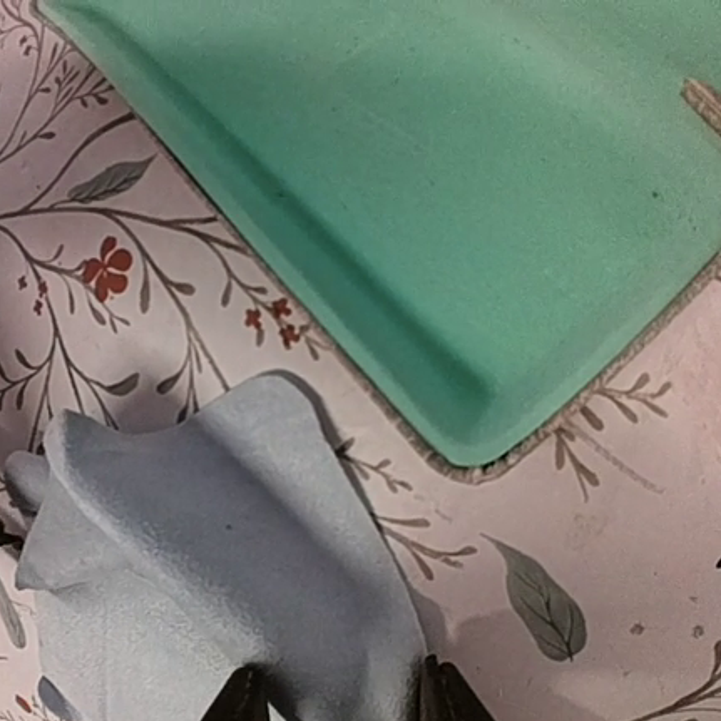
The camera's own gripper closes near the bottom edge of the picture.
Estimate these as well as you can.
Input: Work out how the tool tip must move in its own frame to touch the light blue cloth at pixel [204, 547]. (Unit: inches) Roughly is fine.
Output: 1 inch to the left; 1 inch up; 1 inch forward
